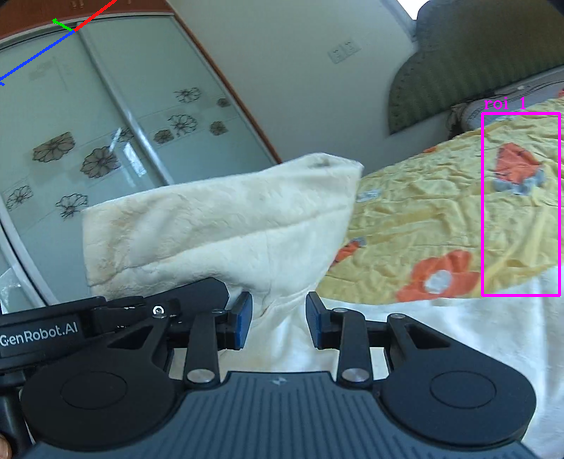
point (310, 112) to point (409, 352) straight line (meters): 1.6
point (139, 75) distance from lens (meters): 1.1
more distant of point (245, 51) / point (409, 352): point (245, 51)
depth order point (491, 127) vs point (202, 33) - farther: point (202, 33)
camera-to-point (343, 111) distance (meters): 1.4
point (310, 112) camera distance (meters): 1.4
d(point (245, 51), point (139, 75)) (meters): 0.7
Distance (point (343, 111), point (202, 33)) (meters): 1.2
